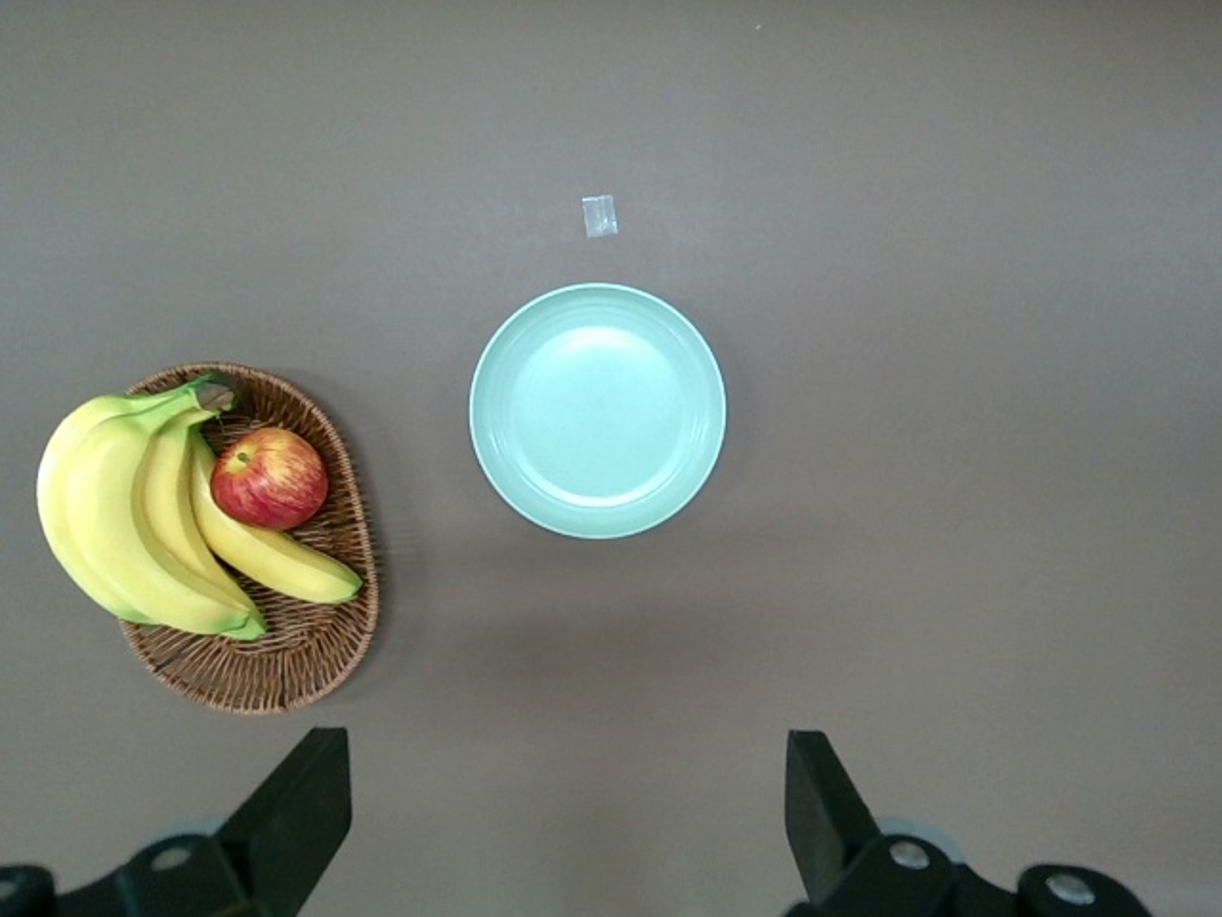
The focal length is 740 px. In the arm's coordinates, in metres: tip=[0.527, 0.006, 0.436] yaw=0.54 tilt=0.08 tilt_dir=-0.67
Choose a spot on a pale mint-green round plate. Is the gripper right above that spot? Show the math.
Pale mint-green round plate: pixel (596, 390)
Going straight down, the gripper lands at: (588, 454)
Gap right in the image ≈ 0.007 m
Gap up in the image ≈ 0.051 m
Image right, in the arm's axes = (cos(yaw), sin(yaw)) = (cos(0.54), sin(0.54)) = (0.858, 0.514)
Image up, in the arm's axes = (-sin(yaw), cos(yaw)) = (-0.514, 0.858)
Move = gap right * image right + gap up * image up = 0.007 * (0.858, 0.514) + 0.051 * (-0.514, 0.858) = (-0.020, 0.047) m
Goal = tip + move = (0.527, 0.006) + (-0.020, 0.047) = (0.507, 0.053) m
Distance to move = sqrt((-0.020)^2 + 0.047^2) = 0.051 m
Lined up (within 0.02 m)? 0.051 >= 0.02, so no
